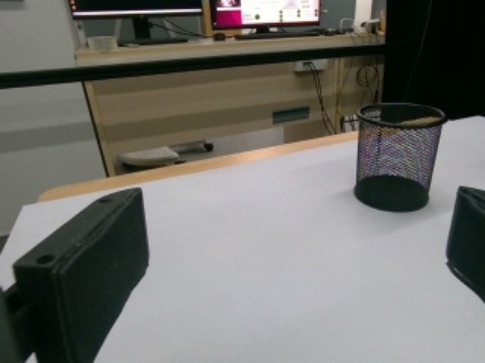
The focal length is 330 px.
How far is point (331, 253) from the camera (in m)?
0.295
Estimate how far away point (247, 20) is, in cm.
171.7
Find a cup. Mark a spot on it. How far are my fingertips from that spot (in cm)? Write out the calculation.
Where the fingertips would meet: pixel (289, 203), depth ≈ 11.4 cm
Cup: pixel (400, 126), depth ≈ 31.2 cm
Forward = object depth - fingertip depth = 31.2 - 11.4 = 19.8 cm
Right of the fingertips ≈ 12.3 cm
Down from the fingertips ≈ -6.0 cm
Total distance = √(forward² + right² + down²) = √(19.8² + 12.3² + (-6.0)²) = 24.1 cm
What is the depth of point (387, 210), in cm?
35.6
